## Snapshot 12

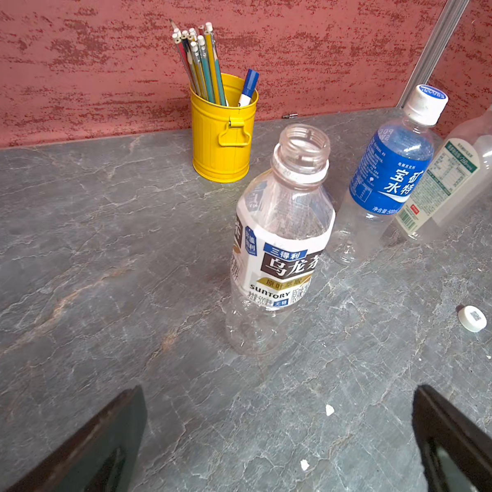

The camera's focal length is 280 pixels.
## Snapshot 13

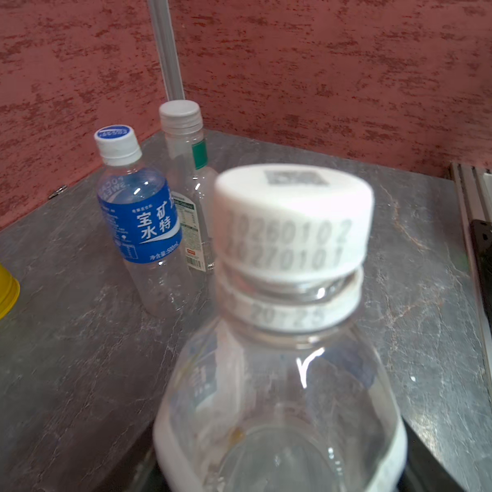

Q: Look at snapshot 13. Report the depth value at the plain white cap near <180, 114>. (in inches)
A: Approximately 10.5 in.
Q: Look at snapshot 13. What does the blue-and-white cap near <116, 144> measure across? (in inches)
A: Roughly 1.2 in.
